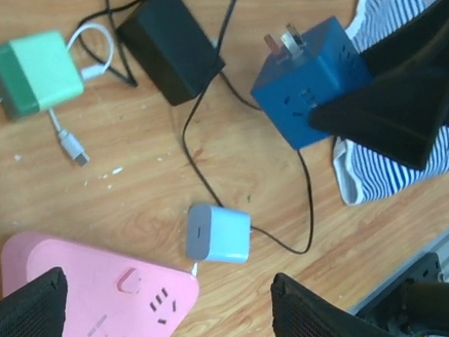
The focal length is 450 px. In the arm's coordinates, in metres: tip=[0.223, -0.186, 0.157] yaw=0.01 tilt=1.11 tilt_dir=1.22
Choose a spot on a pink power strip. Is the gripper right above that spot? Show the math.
Pink power strip: pixel (133, 297)
Spot straight below the gripper: (24, 270)
Error right in the picture ≈ 0.056 m
Error up in the picture ≈ -0.015 m
Picture right, in the arm's axes = (cos(yaw), sin(yaw)) = (cos(0.01), sin(0.01)) = (1.000, 0.010)
Picture up, in the arm's axes = (-sin(yaw), cos(yaw)) = (-0.010, 1.000)
Move = error right * picture right + error up * picture up = 0.056 * (1.000, 0.010) + (-0.015) * (-0.010, 1.000) = (0.056, -0.014) m
Goal = tip + move = (0.223, -0.186) + (0.056, -0.014) = (0.279, -0.200) m
Length of the move = sqrt(0.056^2 + (-0.014)^2) = 0.058 m
Lined up (within 0.02 m)? 0.058 >= 0.02, so no
